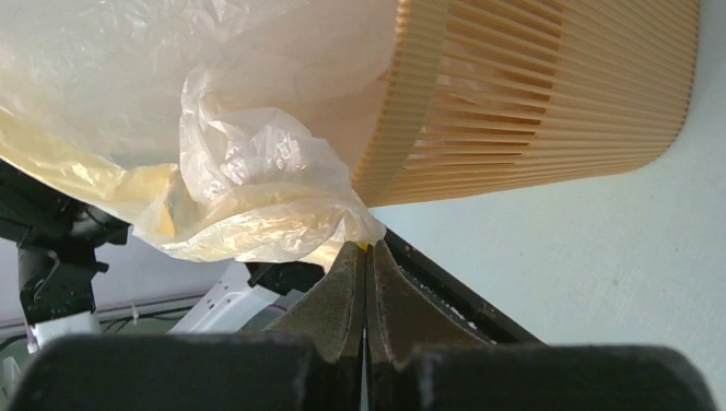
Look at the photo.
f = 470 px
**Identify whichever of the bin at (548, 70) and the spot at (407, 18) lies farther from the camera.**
the bin at (548, 70)

